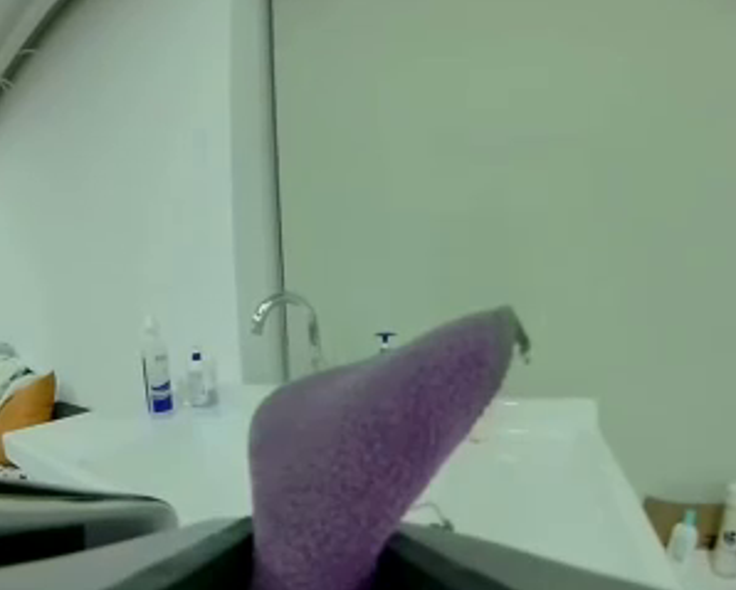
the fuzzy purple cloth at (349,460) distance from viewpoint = 9 centimeters
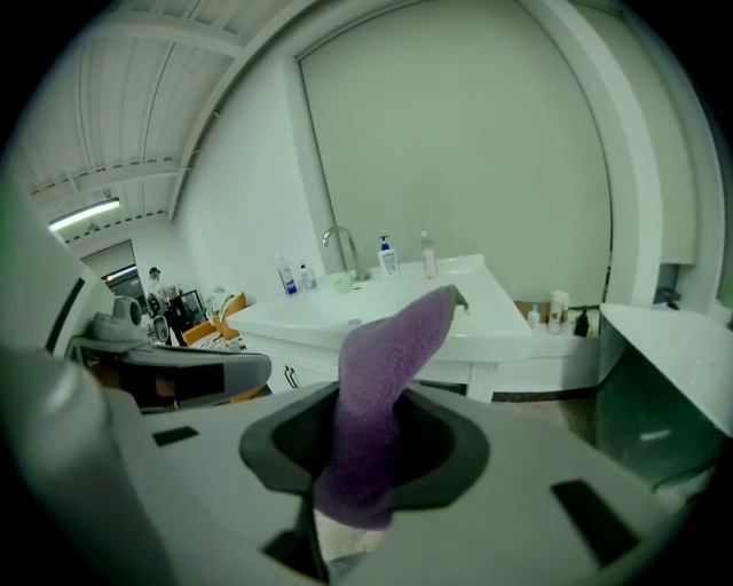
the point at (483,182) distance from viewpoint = 60 centimeters
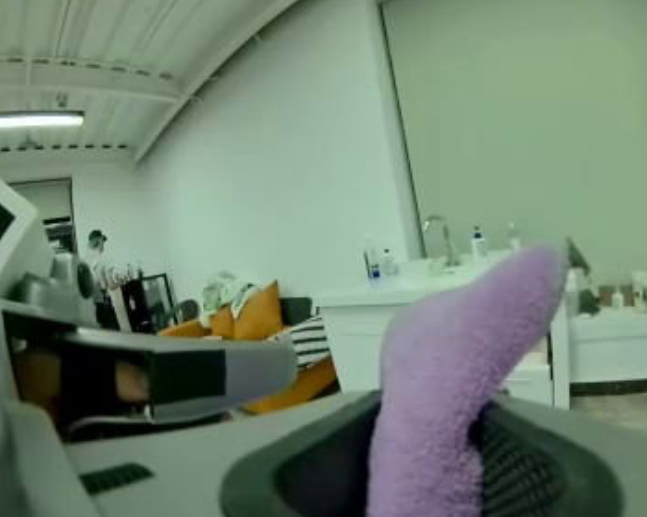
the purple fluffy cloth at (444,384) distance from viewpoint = 8 centimeters
